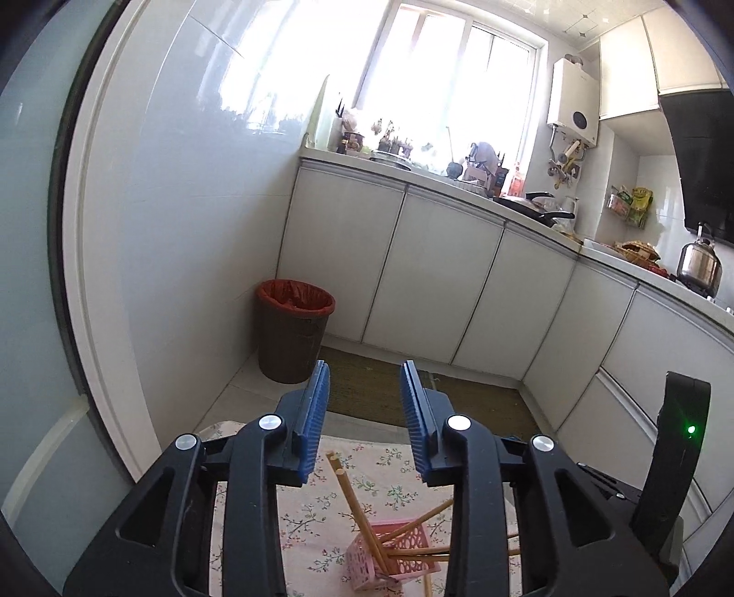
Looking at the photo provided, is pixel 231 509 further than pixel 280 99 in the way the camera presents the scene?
No

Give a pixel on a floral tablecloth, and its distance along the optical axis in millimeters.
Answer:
(330, 519), 305 millimeters

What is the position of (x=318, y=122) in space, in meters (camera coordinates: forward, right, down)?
(0.875, -0.177, -0.645)

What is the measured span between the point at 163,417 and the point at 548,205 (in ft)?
6.17

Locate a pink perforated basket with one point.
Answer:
[404,558]

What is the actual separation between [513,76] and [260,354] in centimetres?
215.4

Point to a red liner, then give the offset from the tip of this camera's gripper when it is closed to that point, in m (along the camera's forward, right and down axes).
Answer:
(294, 295), offset (0.884, -0.263, -0.051)

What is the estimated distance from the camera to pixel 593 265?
859 millimetres

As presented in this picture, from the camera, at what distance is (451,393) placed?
111.6 centimetres

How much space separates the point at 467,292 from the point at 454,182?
27.63 inches

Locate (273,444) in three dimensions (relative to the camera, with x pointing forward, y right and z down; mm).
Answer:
(72, -27, 42)

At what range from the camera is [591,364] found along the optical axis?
0.77m

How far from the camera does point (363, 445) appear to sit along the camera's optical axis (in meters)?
0.44

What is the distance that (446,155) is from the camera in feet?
4.70

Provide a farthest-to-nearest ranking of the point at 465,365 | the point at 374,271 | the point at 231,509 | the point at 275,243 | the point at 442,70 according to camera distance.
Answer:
the point at 442,70 → the point at 465,365 → the point at 374,271 → the point at 275,243 → the point at 231,509

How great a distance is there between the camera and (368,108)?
139.1cm

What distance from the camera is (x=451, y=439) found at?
0.228 feet

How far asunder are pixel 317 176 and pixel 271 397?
2.551ft

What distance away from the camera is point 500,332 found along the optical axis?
110.6cm

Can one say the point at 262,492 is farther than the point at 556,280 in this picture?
No
